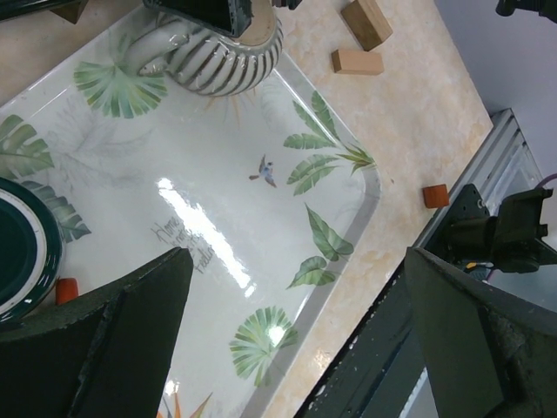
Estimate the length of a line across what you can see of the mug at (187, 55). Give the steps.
Real size ~ 12.6 cm
Edges: (126, 64), (281, 42)
Apparent size = sqrt((281 - 126)**2 + (64 - 42)**2) = 157 px
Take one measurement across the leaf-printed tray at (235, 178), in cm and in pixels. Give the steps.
Real size ~ 31.5 cm
Edges: (92, 41), (303, 338)
Apparent size = sqrt((303 - 92)**2 + (338 - 41)**2) = 364 px
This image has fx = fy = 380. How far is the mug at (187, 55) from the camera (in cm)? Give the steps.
Depth = focal length * real size / apparent size = 380 * 12.6 / 157 = 30.5 cm
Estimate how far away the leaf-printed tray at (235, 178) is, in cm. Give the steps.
Depth = focal length * real size / apparent size = 380 * 31.5 / 364 = 32.9 cm
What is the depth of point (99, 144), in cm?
29.1
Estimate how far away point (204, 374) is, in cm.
31.9
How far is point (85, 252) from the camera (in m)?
0.277
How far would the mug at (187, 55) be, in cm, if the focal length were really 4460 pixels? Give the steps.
Depth = focal length * real size / apparent size = 4460 * 12.6 / 157 = 357.9 cm
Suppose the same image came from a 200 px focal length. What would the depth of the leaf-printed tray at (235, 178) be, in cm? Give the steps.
Depth = focal length * real size / apparent size = 200 * 31.5 / 364 = 17.3 cm
